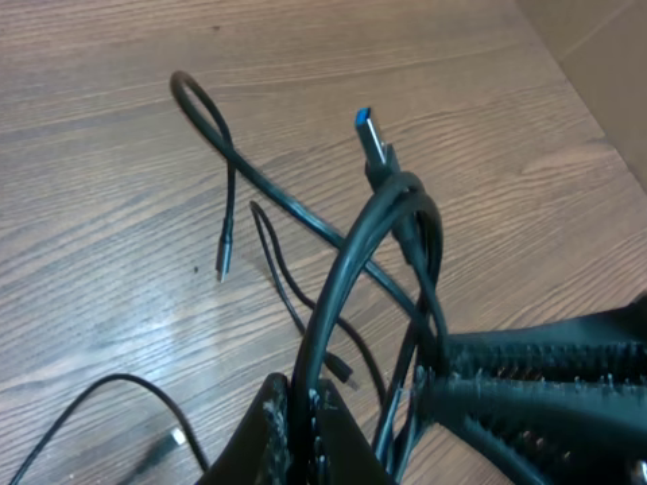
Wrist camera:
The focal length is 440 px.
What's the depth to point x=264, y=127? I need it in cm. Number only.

50.0

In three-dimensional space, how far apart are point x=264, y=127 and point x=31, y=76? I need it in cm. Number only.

23.6

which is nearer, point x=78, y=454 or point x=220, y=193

point x=78, y=454

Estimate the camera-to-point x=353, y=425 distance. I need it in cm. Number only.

7.1

